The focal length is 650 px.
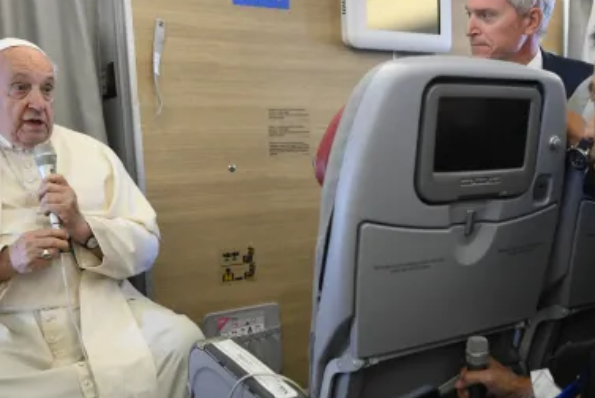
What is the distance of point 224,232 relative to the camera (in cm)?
325

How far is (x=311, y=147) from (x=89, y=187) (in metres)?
1.19

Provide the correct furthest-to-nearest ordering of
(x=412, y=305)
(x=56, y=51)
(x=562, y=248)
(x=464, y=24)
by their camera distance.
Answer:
1. (x=464, y=24)
2. (x=56, y=51)
3. (x=562, y=248)
4. (x=412, y=305)

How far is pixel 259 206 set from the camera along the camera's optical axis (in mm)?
3331

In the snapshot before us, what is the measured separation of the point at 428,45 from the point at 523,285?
2.34 metres

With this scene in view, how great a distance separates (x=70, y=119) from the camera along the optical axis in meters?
3.06

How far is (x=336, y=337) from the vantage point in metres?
1.48

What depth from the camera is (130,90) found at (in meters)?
3.04

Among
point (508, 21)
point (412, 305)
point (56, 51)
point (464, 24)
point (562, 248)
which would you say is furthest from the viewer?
point (464, 24)

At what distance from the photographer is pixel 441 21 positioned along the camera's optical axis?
381 centimetres

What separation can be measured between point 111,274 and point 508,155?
5.39 feet

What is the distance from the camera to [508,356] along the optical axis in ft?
5.95

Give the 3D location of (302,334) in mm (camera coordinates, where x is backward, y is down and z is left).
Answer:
(-3508, 726, -30)

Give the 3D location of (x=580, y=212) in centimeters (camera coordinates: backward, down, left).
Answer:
(-178, 4, -81)

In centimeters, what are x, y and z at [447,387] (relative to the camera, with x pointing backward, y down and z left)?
(-167, 50, -39)

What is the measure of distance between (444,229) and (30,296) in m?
1.67

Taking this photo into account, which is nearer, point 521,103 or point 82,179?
point 521,103

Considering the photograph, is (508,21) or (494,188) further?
(508,21)

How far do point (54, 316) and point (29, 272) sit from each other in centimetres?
18

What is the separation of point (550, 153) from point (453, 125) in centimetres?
36

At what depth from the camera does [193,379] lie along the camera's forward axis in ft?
6.39

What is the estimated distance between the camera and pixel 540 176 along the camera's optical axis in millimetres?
1644

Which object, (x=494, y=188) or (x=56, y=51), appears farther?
(x=56, y=51)
